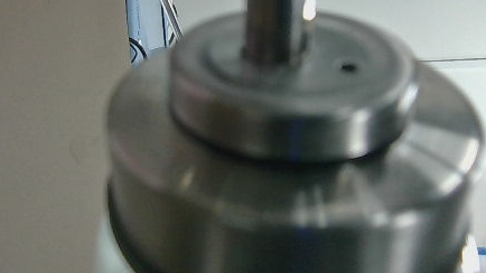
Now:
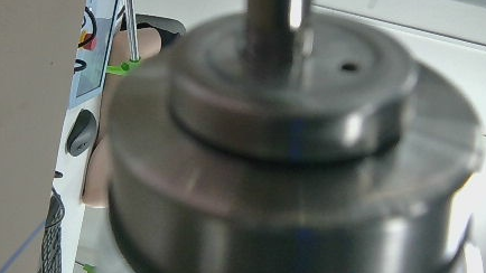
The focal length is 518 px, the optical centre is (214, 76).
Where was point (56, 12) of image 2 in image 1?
[102, 49]
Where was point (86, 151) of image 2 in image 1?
hidden
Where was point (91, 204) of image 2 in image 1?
hidden
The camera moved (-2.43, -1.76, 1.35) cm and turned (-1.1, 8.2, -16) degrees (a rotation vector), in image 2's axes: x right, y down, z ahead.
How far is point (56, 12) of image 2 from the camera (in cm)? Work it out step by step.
Match in image 1: (102, 49)
Lens distortion: small
Corrected for the turn = (102, 49) rotated by (1.1, -8.2, 16) degrees = (36, -4)
Disparity in x = 36 - 56 = -20 px
Pixels from centre = 36 - 214 = -178 px
Depth = (focal length · move right - pixels from centre · move ahead) / disparity = (518 · (-2.43) - (-178) · 1.35) / (-20) = (-1258.74 - (-240.3)) / (-20) = -1018.44 / (-20) = 50.9 cm
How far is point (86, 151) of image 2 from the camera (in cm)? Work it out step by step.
Match in image 1: hidden, so can't triangulate
Depth by eye ≈ 122.9 cm
